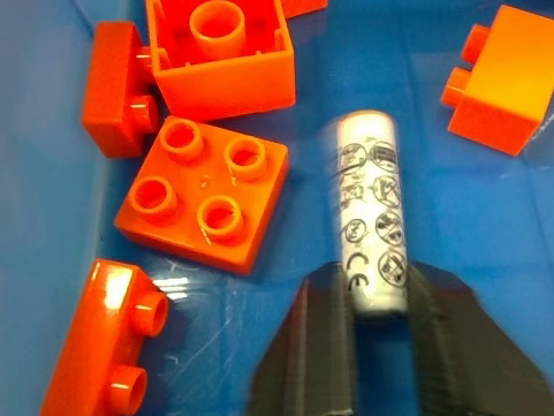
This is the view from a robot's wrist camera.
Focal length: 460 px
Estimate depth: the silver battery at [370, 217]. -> 10.3 cm
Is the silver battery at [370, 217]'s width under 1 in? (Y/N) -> Y
